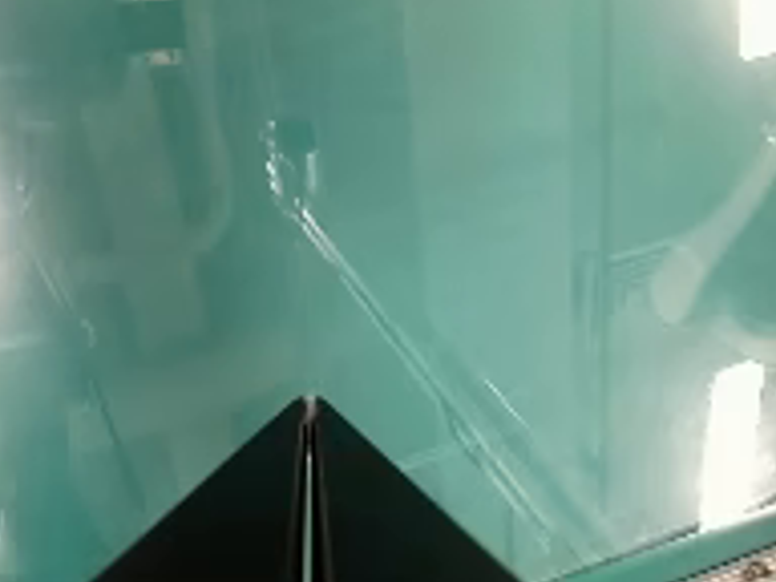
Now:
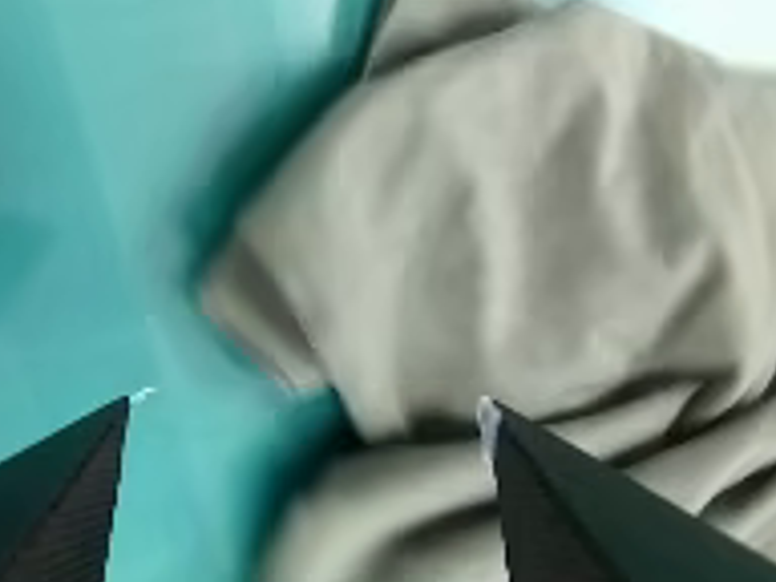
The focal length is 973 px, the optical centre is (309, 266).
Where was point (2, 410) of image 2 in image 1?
out of view
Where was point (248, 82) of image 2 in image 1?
out of view
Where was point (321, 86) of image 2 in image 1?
out of view
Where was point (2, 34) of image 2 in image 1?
out of view
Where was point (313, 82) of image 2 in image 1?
out of view
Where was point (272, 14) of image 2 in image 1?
out of view
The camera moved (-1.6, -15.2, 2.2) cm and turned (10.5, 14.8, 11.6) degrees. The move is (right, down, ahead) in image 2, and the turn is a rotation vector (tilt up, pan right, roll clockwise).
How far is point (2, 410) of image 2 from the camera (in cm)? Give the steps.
Match in image 1: out of view, so can't triangulate
Estimated depth ≈ 20.6 cm
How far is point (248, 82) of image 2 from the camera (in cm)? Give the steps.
Match in image 1: out of view, so can't triangulate
Estimated depth ≈ 22.5 cm
